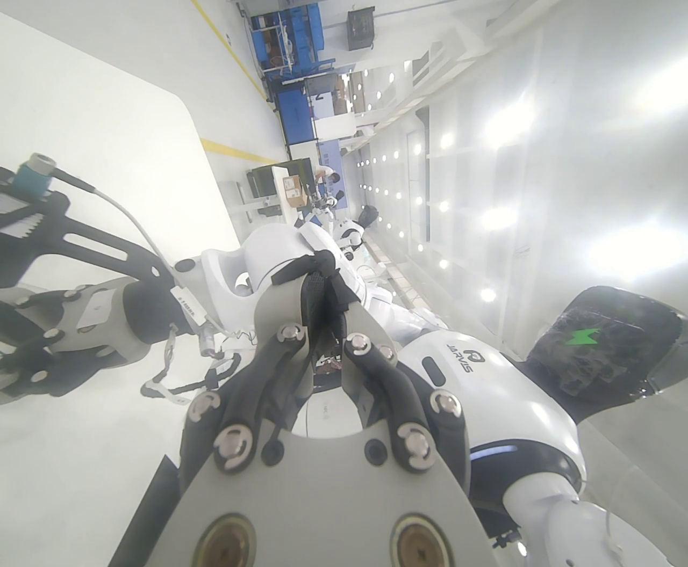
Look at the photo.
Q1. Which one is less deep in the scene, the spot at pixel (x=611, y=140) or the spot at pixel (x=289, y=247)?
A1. spot at pixel (x=289, y=247)

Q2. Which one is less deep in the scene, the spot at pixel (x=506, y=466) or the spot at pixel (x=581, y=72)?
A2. spot at pixel (x=506, y=466)

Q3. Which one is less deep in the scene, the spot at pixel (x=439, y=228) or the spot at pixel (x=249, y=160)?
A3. spot at pixel (x=249, y=160)

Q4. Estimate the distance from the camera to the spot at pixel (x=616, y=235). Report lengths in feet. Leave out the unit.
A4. 10.0

